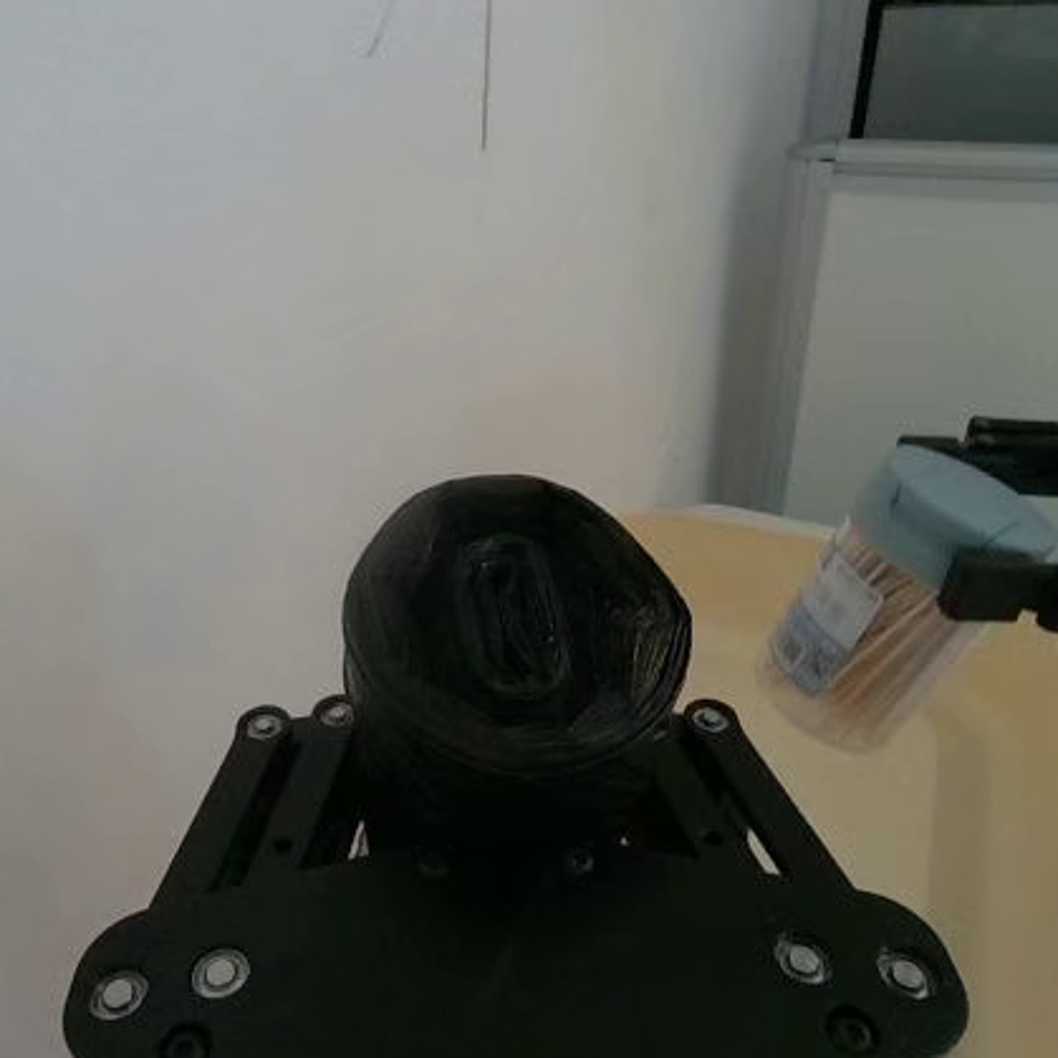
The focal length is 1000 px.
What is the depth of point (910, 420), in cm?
87.0
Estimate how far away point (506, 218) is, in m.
0.47
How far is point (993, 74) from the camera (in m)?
1.05
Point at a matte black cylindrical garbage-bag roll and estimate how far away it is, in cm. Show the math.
Position in the image: (516, 632)
Endpoints: (516, 475), (516, 842)
Size in the image = 842 - 475 = 367 px
True size ≈ 5.1 cm
Depth = focal length × true size / size in the image = 1000 × 5.1 / 367 = 13.9 cm
